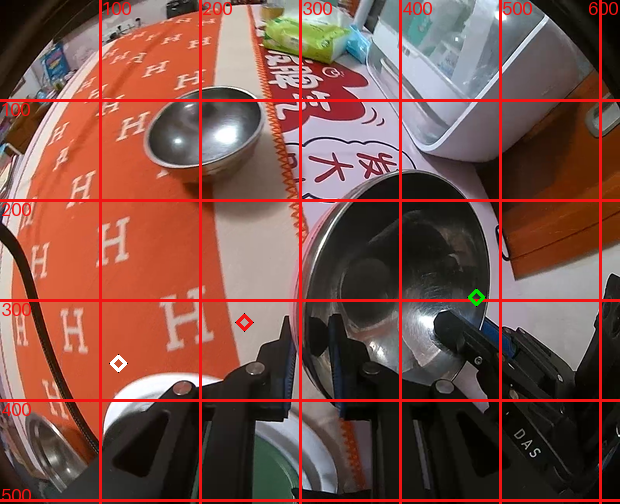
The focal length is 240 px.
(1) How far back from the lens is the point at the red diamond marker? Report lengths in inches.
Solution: 7.5
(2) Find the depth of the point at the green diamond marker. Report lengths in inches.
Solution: 5.0
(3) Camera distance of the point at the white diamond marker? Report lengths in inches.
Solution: 6.2
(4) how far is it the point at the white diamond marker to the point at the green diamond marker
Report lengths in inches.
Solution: 11.9
